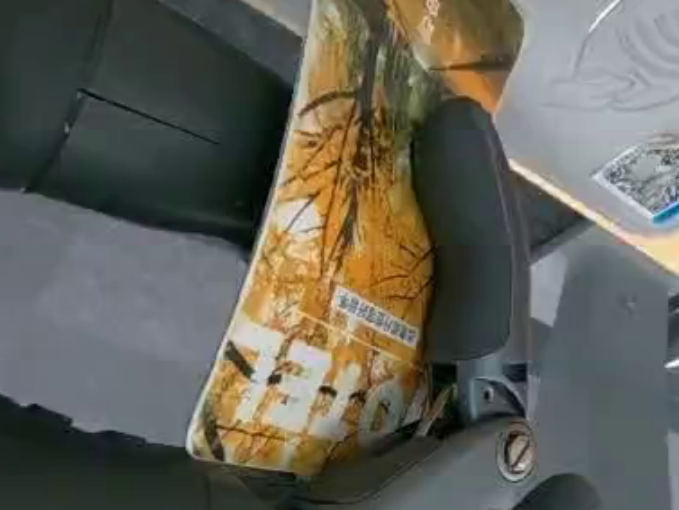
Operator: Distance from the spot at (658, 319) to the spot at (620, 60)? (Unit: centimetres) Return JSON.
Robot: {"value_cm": 143.2}
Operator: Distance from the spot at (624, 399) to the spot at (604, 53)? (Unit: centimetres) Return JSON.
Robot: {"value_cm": 128.2}
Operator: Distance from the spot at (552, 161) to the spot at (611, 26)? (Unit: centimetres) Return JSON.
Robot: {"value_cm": 3.3}
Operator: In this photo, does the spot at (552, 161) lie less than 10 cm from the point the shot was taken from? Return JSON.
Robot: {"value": false}
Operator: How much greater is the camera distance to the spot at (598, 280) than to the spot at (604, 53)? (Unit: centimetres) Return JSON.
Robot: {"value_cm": 127.3}
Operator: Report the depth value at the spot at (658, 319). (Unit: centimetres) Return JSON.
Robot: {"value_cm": 144.6}
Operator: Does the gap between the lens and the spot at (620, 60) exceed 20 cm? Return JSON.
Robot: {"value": false}
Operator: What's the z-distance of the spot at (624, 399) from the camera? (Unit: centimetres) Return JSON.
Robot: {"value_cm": 130.6}
